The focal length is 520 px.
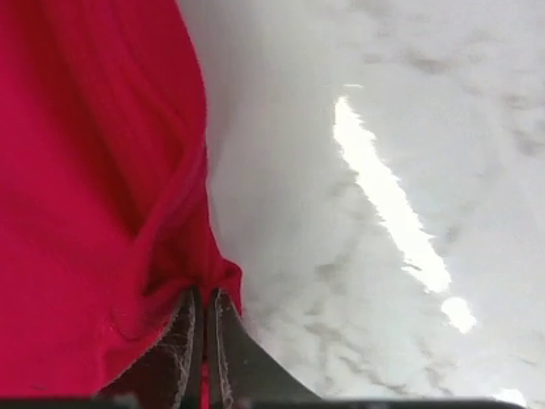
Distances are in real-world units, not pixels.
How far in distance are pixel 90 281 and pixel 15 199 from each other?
0.109ft

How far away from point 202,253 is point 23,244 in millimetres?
57

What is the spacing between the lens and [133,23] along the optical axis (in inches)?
5.25

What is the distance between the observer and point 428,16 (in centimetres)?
13.6

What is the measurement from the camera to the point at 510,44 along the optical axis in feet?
0.453

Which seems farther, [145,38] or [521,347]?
[521,347]

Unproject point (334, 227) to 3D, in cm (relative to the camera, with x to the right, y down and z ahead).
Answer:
(1.7, 0.7, 14.9)

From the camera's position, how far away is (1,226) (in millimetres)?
149

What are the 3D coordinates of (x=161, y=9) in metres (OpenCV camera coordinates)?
(-0.029, -0.050, 0.133)

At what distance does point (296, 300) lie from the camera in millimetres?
155

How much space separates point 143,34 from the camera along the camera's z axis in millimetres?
134

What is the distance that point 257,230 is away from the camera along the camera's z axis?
14.9 cm

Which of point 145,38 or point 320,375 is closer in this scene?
point 145,38

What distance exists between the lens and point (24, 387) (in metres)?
0.163

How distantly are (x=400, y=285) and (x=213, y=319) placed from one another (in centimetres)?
6.2

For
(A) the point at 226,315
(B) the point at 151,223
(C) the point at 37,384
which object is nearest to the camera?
(A) the point at 226,315

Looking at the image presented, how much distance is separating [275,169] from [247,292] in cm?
3.8

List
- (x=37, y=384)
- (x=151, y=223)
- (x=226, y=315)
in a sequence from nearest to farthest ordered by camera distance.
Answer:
(x=226, y=315) → (x=151, y=223) → (x=37, y=384)

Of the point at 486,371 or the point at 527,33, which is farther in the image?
the point at 486,371

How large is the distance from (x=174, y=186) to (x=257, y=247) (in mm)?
31

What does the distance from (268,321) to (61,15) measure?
4.11 inches

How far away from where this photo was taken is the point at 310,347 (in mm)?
158

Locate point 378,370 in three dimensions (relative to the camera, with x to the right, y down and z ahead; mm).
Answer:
(32, 51, 160)
